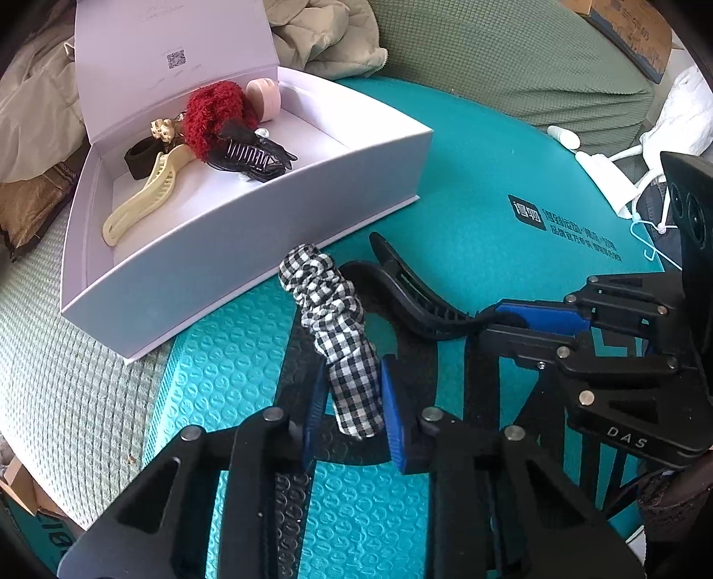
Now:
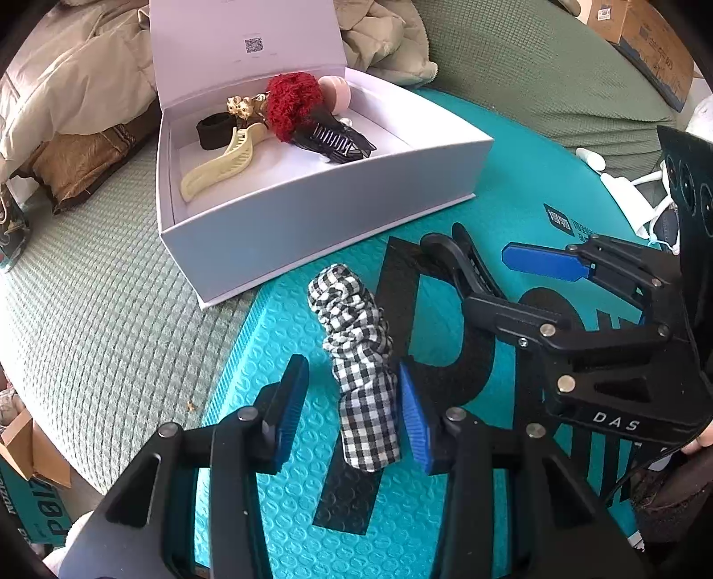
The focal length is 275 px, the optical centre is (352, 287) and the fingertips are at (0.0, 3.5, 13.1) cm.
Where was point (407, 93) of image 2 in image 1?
[340, 89]
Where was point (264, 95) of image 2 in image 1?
[183, 115]
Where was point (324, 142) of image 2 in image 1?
[241, 159]
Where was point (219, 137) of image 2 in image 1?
[146, 165]
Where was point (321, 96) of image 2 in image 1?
[240, 107]
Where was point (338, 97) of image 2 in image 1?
[265, 102]
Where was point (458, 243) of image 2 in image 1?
[382, 262]
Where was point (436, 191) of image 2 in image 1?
[371, 198]
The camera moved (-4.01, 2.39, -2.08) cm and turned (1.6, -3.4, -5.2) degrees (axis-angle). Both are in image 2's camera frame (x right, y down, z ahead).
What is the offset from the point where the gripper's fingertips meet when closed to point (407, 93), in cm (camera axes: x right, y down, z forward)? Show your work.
Match in image 1: (340, 89)
Lens distortion: too large to triangulate
Depth ≈ 21.6 cm
Right of the camera ≈ 5.4 cm
Down from the camera ≈ -18.9 cm
From the fingertips = (right, down, depth) − fingertips = (5.4, -18.9, 21.6) − (0.0, 3.5, 13.1) = (5.4, -22.4, 8.5) cm
If I closed now, would that point be between the fingertips? no
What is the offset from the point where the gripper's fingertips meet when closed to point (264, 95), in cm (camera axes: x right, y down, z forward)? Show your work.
Match in image 1: (183, 115)
Lens distortion: too large to triangulate
Depth ≈ 21.1 cm
Right of the camera ≈ -8.5 cm
Down from the camera ≈ -18.7 cm
From the fingertips = (right, down, depth) − fingertips = (-8.5, -18.7, 21.1) − (0.0, 3.5, 13.1) = (-8.5, -22.2, 8.0) cm
If I closed now, would that point be between the fingertips? no
